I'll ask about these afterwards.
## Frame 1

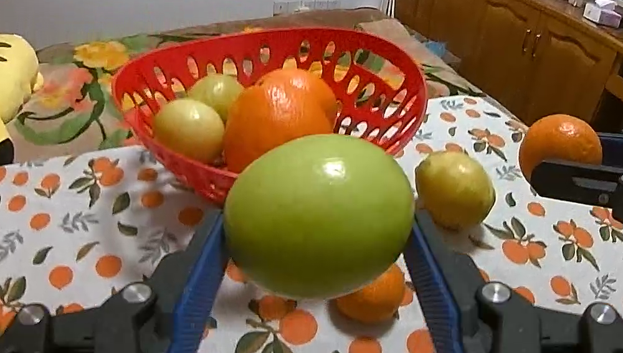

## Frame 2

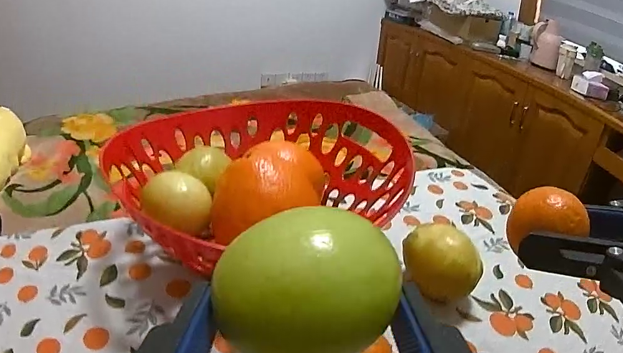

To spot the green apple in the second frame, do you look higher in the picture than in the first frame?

No.

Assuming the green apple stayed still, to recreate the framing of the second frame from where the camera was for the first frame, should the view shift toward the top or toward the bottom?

Toward the top.

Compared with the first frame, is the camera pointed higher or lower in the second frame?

Higher.

